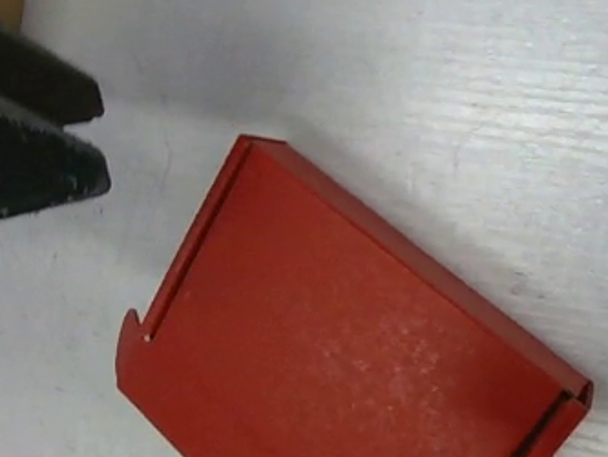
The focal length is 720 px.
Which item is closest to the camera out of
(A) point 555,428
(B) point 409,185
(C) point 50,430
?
(A) point 555,428

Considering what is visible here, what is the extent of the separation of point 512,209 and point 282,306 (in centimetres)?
7.3

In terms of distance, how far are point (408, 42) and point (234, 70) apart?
0.205 ft

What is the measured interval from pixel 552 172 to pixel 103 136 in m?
0.165

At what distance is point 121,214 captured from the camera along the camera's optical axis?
274 mm

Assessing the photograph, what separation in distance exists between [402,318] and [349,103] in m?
0.071

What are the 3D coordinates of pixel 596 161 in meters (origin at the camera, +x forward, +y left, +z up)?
(0.187, -0.079, 0.018)

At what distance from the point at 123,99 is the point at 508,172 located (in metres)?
0.145

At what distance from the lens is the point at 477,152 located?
204 mm

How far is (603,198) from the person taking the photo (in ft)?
0.611

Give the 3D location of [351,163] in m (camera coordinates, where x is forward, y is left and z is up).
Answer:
(0.225, -0.015, 0.020)

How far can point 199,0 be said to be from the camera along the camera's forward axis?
252 millimetres

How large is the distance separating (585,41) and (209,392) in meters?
0.152

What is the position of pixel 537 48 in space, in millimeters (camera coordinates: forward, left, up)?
(194, -65, 50)

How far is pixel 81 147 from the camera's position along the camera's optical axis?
18.4 cm

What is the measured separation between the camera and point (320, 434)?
0.686 feet

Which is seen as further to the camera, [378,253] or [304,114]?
[304,114]

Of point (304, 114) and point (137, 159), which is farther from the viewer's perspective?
point (137, 159)

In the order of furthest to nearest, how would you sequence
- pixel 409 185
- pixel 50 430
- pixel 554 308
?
pixel 50 430 > pixel 409 185 > pixel 554 308

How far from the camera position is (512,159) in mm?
199

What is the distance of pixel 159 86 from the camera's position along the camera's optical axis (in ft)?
0.861

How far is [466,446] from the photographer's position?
18.6cm

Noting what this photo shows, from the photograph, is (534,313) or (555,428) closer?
(555,428)
